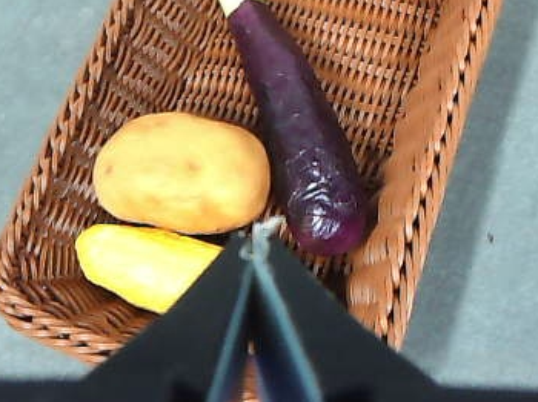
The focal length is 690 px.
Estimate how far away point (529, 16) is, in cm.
39.7
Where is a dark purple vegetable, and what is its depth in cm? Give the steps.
Location: (320, 194)
Edge pixels: (261, 124), (327, 103)
Span in the image = sqrt((327 - 261)**2 + (124 - 103)**2) = 69 px
Physical span ~ 3.5 cm
Distance = focal length * physical span / span in the image = 690 * 3.5 / 69 = 35.0 cm
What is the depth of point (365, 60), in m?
0.395
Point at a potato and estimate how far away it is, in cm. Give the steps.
Location: (177, 171)
Edge pixels: (97, 155), (268, 189)
Span in the image = sqrt((268 - 97)**2 + (189 - 155)**2) = 174 px
Physical span ~ 8.7 cm
Distance = focal length * physical span / span in the image = 690 * 8.7 / 174 = 34.5 cm
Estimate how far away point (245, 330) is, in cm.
10.5
